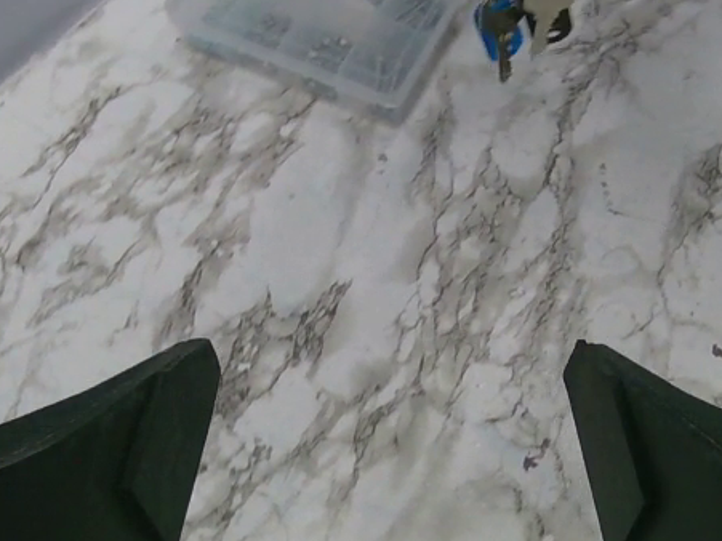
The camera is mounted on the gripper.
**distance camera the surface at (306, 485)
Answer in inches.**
It's 15.5 in away.

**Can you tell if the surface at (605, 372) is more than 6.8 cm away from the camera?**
Yes

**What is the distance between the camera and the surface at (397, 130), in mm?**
Maybe 489 mm.

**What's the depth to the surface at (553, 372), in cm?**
Close to 40.8 cm.

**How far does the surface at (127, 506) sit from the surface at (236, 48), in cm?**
I get 44.2 cm.

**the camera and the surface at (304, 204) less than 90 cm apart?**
Yes

